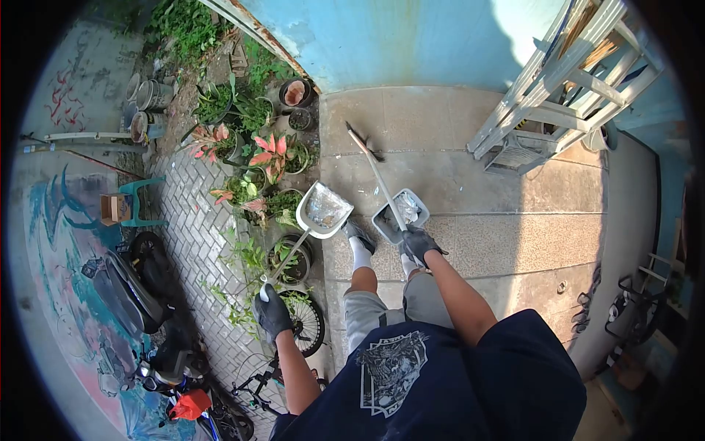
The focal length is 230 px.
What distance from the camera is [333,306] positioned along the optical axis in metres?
1.47

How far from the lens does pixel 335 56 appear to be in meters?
0.85

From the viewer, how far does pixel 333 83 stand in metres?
1.11

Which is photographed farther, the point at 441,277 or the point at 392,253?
the point at 392,253

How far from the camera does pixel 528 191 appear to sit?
1119 millimetres

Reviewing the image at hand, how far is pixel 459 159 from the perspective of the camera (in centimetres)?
118.1

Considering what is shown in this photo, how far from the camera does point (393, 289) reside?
1.38 meters

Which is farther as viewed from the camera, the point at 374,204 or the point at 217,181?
the point at 217,181

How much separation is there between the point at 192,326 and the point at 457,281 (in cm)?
264.6

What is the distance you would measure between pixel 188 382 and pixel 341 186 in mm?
3003

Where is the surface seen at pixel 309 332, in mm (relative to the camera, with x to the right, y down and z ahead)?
(-339, 816, 1529)

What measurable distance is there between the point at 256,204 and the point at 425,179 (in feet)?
3.11

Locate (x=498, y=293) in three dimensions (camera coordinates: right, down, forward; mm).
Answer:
(984, 481, 1264)

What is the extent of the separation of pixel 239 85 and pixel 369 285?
186.9cm

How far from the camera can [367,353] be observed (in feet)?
1.22

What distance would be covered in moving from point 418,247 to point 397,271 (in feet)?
2.77

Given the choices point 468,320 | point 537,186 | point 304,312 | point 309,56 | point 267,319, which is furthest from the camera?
point 304,312

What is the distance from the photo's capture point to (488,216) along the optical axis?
1202 mm

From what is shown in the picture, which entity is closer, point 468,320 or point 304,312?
point 468,320

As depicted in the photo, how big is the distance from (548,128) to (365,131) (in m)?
1.21

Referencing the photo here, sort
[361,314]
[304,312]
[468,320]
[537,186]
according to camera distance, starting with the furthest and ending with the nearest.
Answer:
1. [304,312]
2. [537,186]
3. [361,314]
4. [468,320]

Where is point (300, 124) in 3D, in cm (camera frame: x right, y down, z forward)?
(-33.9, -62.8, 130.9)

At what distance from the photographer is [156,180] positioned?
1750 mm
